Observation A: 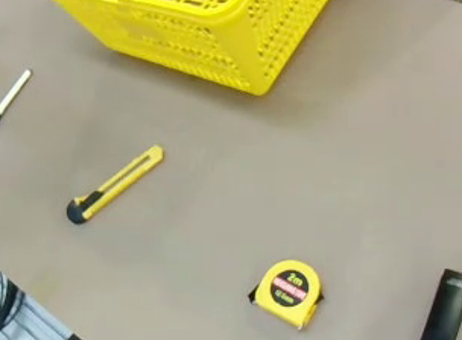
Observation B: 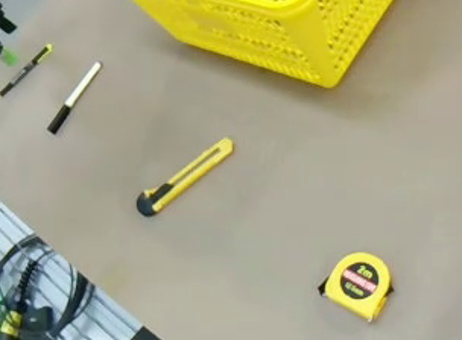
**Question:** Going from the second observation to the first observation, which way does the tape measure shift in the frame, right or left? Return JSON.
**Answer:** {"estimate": "left"}

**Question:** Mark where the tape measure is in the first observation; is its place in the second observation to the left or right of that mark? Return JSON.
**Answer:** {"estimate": "right"}

